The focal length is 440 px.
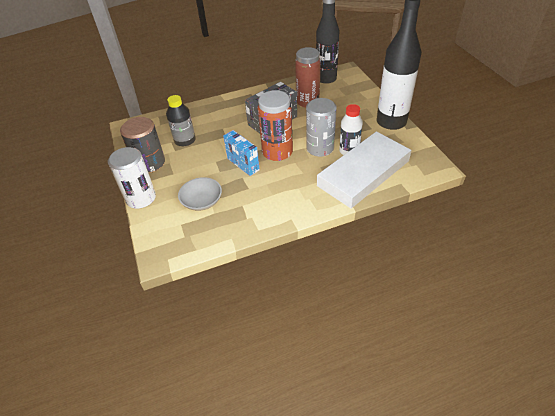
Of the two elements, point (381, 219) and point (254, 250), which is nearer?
point (254, 250)

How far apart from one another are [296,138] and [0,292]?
1.458 metres

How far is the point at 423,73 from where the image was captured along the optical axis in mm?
2694

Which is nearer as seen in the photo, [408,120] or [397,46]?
[397,46]

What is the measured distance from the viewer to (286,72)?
2.781 m

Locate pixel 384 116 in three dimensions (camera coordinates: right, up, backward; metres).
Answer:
(0.259, 0.222, -1.061)

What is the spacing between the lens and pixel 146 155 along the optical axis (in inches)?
38.42

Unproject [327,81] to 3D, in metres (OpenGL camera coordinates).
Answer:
(0.140, 0.353, -1.223)

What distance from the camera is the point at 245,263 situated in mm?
1813

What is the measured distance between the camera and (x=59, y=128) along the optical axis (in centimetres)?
250.3

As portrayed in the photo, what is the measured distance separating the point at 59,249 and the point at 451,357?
163.6 cm

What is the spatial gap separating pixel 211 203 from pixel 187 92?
1926 mm

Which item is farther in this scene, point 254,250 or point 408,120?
point 408,120

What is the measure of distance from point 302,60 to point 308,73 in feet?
0.118

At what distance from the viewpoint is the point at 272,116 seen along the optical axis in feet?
3.027

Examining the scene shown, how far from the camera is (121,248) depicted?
189.9 centimetres

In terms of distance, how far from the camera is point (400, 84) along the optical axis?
98.5 cm
